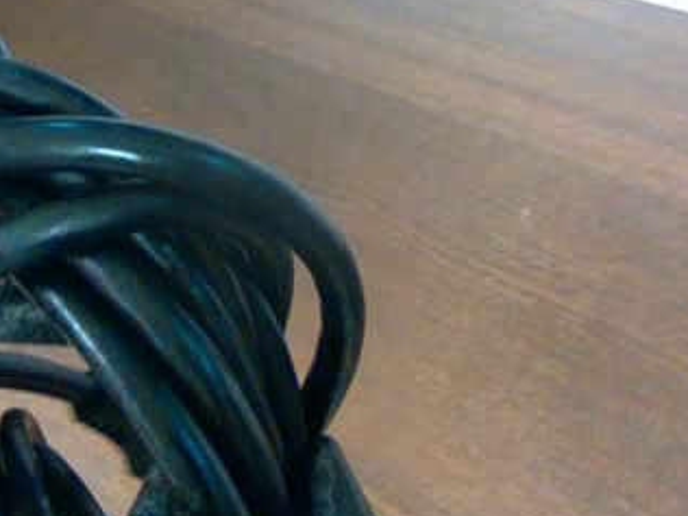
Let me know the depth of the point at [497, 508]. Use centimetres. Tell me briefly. The point at [497, 508] lies at roughly 37.3 centimetres from the camera.
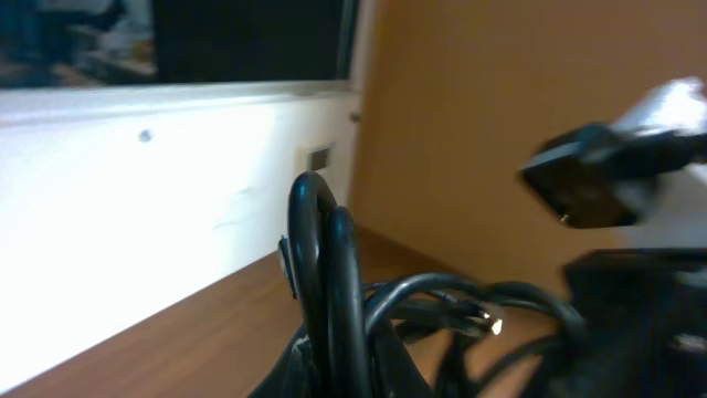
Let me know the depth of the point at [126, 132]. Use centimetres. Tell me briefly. The point at [126, 132] lies at roughly 50.3 centimetres from the camera.
